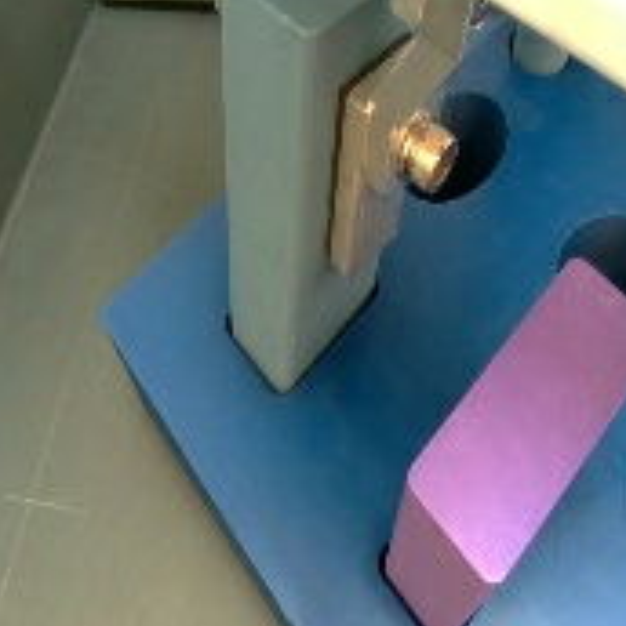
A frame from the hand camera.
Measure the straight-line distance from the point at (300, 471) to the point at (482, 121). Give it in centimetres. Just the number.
13
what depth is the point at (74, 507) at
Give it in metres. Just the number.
0.20
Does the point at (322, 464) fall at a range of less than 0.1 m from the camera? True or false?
false
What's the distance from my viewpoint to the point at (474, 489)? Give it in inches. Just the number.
4
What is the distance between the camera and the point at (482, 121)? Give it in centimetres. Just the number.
23
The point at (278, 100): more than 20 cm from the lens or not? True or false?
false
